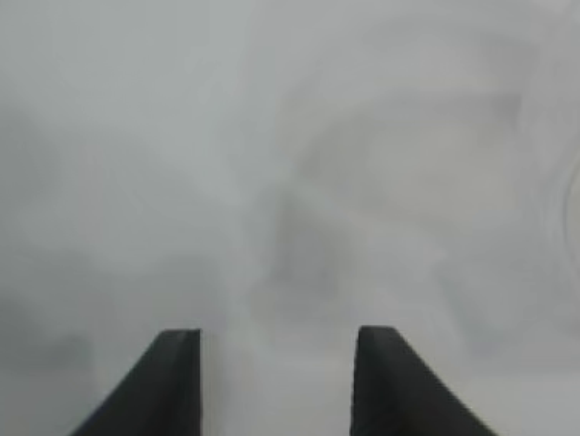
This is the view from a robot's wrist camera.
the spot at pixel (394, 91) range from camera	9 inches.
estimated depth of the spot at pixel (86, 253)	10 inches.
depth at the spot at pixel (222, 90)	10 inches.
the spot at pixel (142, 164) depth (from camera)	10 inches.
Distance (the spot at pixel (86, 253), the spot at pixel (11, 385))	2 inches.
